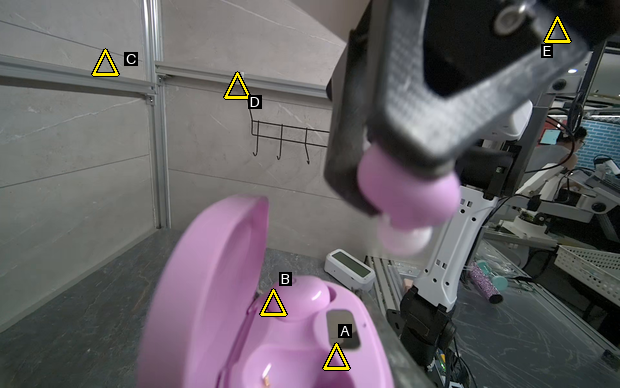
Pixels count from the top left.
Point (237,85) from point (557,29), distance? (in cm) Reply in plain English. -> As the crow flies, point (237,85) to point (557,29) is 68.6 centimeters.
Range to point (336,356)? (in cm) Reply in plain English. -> The scene depth at point (336,356) is 5.5 centimeters.
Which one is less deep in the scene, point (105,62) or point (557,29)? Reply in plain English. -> Of point (105,62) and point (557,29), the lower depth value goes to point (557,29).
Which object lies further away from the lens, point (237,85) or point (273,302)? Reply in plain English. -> Ranking point (237,85) and point (273,302) by depth, the farther comes out as point (237,85).
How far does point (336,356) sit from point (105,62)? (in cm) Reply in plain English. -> The direct distance between point (105,62) and point (336,356) works out to 74.4 centimeters.
